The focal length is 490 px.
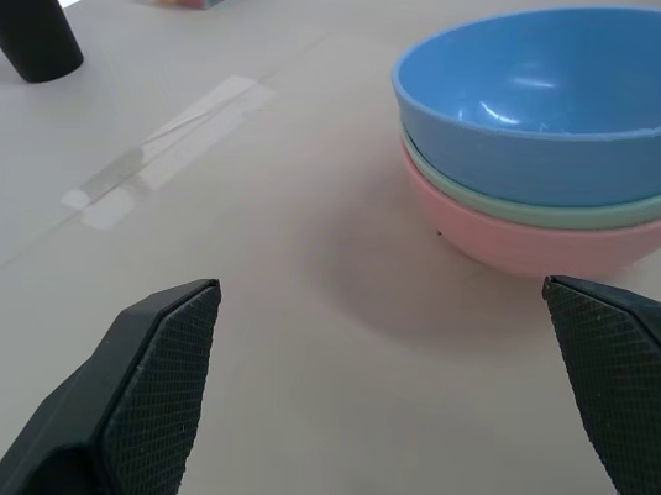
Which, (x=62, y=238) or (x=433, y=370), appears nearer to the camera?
(x=433, y=370)

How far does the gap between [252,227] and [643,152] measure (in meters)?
0.197

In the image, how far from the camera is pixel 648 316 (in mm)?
71

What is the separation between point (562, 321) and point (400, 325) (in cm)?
12.7

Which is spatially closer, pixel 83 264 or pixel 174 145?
pixel 83 264

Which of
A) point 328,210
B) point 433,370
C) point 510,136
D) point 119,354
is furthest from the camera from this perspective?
point 328,210

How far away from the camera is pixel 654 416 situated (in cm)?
6.7

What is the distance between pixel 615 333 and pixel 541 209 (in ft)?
0.336

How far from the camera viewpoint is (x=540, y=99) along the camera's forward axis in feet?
0.837

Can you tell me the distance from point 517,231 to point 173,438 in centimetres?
14.4

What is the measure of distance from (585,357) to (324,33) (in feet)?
1.430

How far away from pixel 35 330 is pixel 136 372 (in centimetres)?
23.4

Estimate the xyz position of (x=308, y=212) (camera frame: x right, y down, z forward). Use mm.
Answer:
(-13, -20, 283)

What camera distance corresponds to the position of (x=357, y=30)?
17.73 inches

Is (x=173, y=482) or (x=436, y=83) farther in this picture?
(x=436, y=83)

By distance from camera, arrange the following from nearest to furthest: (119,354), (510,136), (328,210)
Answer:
1. (119,354)
2. (510,136)
3. (328,210)

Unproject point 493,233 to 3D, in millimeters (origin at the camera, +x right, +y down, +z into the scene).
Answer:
(63, -5, 186)

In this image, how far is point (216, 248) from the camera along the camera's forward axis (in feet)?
0.905

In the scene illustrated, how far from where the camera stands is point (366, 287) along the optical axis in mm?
237

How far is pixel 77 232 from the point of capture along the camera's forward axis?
1.016 feet

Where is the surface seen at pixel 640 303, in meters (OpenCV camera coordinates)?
(0.049, 0.009, 0.075)

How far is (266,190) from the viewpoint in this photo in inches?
12.04

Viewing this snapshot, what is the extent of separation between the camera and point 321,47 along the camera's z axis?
0.438 metres
